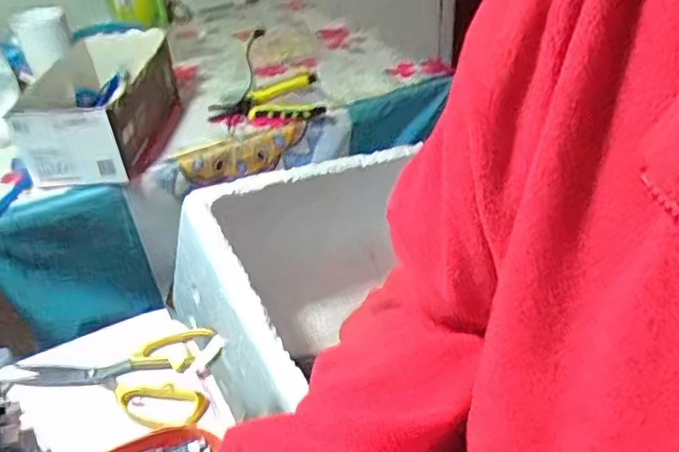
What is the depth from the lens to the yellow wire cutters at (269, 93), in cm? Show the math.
Edges: (208, 118), (316, 82)
Physical span parallel to the image plane ≈ 16.2 cm
Apparent span = √((316 - 208)² + (118 - 82)²) = 114 px
Focal length ≈ 590 px
Depth = focal length · physical span / apparent span = 590 · 16.2 / 114 = 83.8 cm
